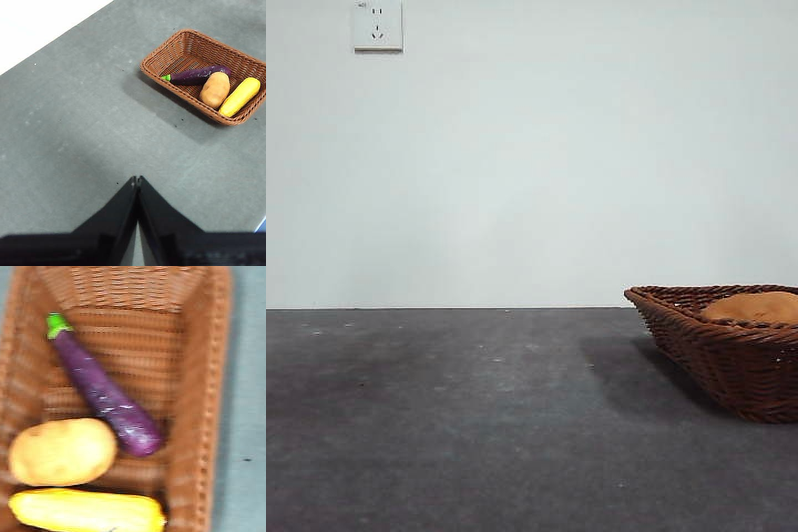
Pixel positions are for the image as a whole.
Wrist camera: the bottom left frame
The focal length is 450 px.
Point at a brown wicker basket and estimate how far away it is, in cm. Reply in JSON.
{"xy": [77, 282], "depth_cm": 43.6}
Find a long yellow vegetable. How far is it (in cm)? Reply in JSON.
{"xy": [87, 514], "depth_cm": 37.5}
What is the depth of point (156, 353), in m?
0.451
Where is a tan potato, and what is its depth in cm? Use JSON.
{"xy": [63, 452], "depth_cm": 36.7}
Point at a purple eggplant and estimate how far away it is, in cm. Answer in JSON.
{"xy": [101, 392], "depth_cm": 39.4}
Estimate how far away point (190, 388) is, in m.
0.409
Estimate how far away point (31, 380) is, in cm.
42.0
